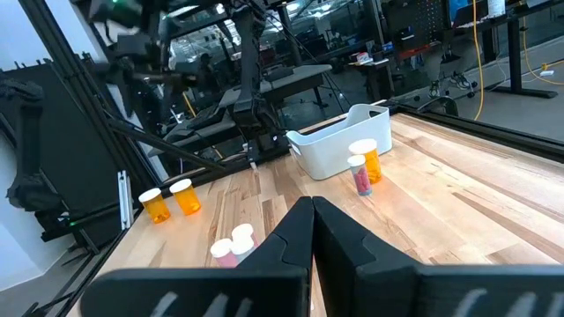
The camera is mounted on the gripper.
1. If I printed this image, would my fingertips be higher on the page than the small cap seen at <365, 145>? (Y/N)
N
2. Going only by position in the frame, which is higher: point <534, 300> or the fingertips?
the fingertips
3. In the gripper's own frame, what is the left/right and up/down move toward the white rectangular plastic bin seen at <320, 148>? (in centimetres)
4.7 cm to the right / 10.8 cm down
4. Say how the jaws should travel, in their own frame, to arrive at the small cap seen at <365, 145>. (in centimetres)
11.9 cm to the right / 9.3 cm down / 36.5 cm forward
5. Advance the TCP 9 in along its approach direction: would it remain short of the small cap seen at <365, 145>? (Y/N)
Y
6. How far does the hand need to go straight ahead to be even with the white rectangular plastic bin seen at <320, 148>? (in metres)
0.397 m
